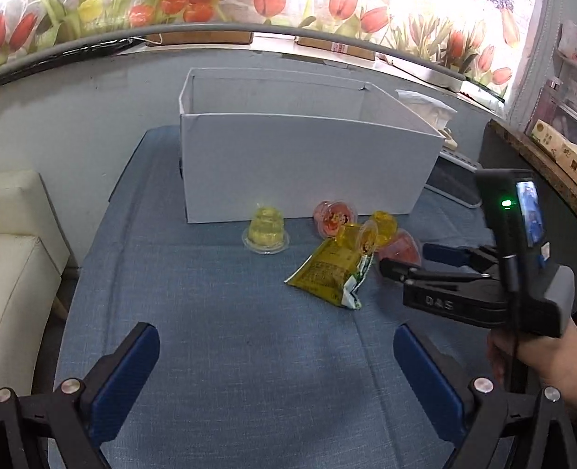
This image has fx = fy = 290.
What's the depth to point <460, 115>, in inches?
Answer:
about 24.1 in
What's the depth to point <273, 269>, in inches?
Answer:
about 10.3 in
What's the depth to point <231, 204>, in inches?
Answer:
about 11.1 in
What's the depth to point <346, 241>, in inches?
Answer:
about 10.7 in
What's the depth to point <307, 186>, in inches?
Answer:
about 11.3 in
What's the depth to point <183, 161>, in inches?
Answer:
about 9.2 in
